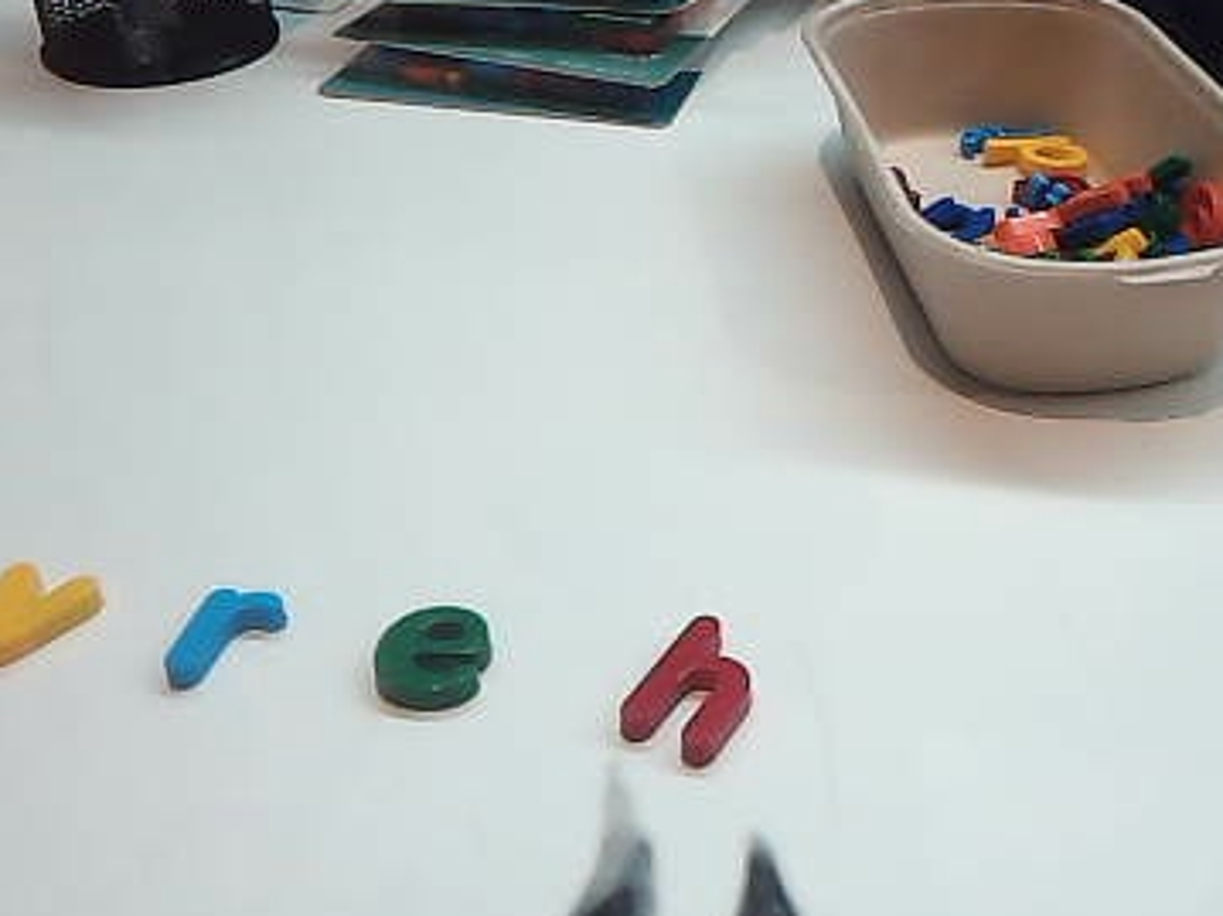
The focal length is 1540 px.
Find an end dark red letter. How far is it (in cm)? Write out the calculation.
Position in the image: (689, 689)
Opposite edges: (654, 664), (735, 731)
Apparent size = √((735 - 654)² + (731 - 664)²) = 105 px
Physical size ≈ 2.2 cm
Depth = focal length × physical size / apparent size = 1540 × 2.2 / 105 = 32.3 cm
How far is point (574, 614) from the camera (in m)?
0.328
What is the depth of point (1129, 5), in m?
0.523
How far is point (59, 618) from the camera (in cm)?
31.8
